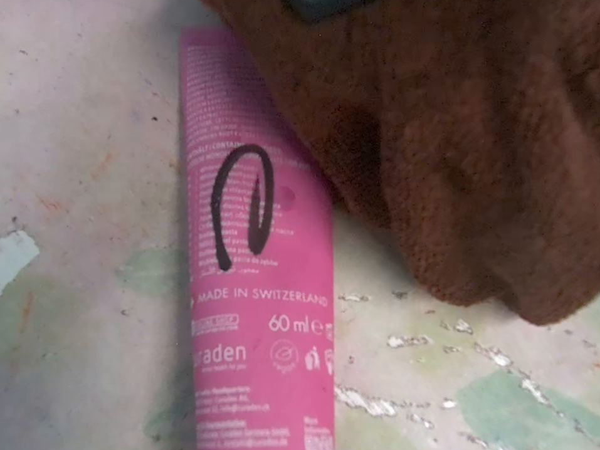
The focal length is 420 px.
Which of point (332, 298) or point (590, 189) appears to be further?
point (332, 298)

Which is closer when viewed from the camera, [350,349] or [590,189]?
[590,189]

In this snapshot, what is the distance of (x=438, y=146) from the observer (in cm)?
7.7

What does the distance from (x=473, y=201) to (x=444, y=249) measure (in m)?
0.012

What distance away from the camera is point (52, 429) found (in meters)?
0.093

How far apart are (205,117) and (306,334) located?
5.5 cm

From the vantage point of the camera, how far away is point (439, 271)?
0.310 feet

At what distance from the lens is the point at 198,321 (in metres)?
0.094

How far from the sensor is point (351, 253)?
0.386 ft

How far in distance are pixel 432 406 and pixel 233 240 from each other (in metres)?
0.066

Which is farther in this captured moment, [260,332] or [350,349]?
[350,349]

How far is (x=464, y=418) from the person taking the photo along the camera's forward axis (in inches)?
4.30

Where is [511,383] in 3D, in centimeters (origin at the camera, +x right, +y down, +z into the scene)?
(5.7, 4.1, 11.4)

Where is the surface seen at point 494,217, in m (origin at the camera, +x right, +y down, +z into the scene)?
(0.035, -0.001, 0.081)

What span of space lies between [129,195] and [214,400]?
0.191 feet

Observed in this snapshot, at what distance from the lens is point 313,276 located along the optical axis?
9.7 cm

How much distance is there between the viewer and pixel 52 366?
0.097 meters
